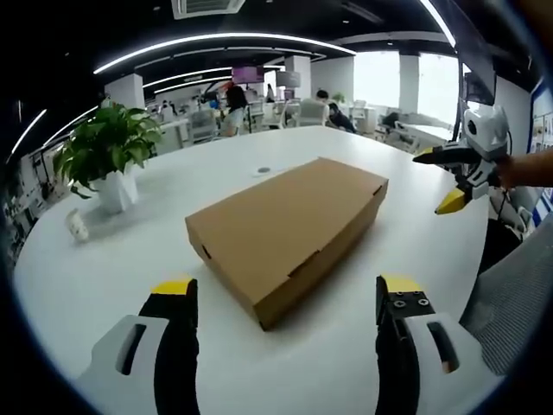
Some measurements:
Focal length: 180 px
How far is the spot at pixel (274, 254) to the spot at pixel (339, 99) in centimeters?
Answer:
490.5 centimetres.
Is the spot at pixel (342, 63) nearer the camera than the spot at pixel (212, 311), or is it the reverse?
Answer:
The spot at pixel (212, 311).
Along the viewing direction, how far away is the spot at pixel (206, 261) in centimeters?
Answer:
21.2 centimetres.
Tell me by how much the spot at pixel (339, 99) is farther from the camera than the spot at pixel (155, 185). I need it in centimeters.
Answer:
354.2 centimetres.
The spot at pixel (274, 254) is less than 20 centimetres from camera, true?
Answer:
Yes.
